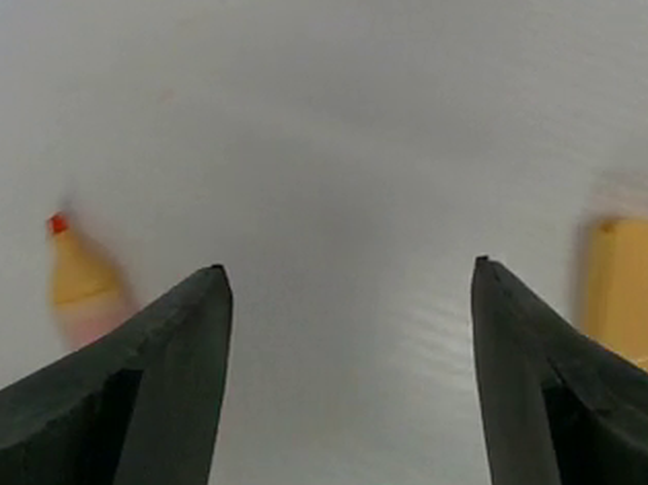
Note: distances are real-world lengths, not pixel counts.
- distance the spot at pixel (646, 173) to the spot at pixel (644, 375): 13 cm
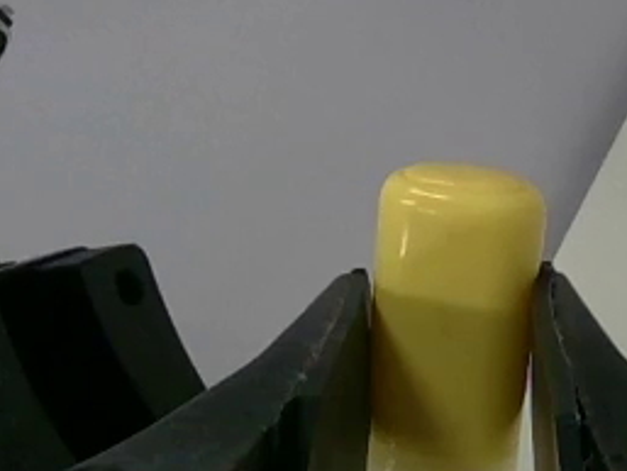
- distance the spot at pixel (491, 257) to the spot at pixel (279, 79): 47 cm
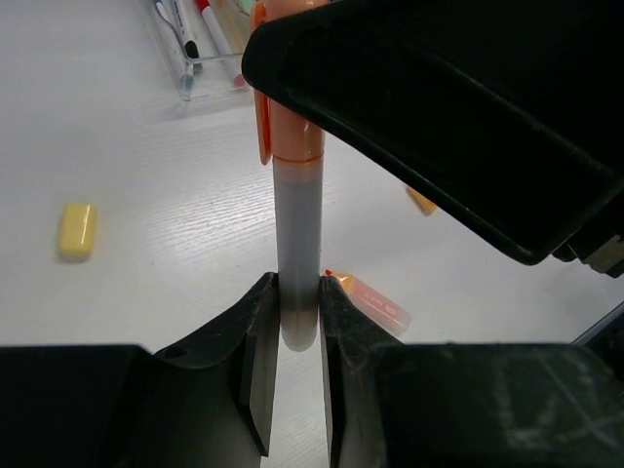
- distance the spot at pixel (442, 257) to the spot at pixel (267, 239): 21 cm
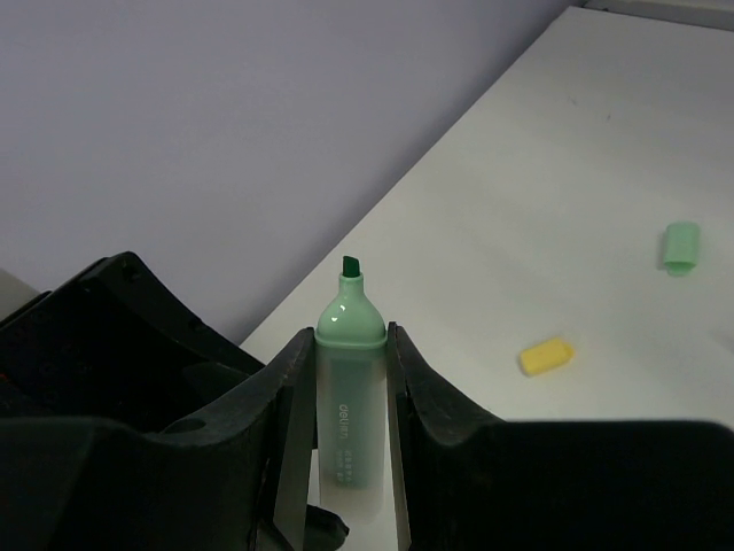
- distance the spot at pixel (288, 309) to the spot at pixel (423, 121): 32 cm
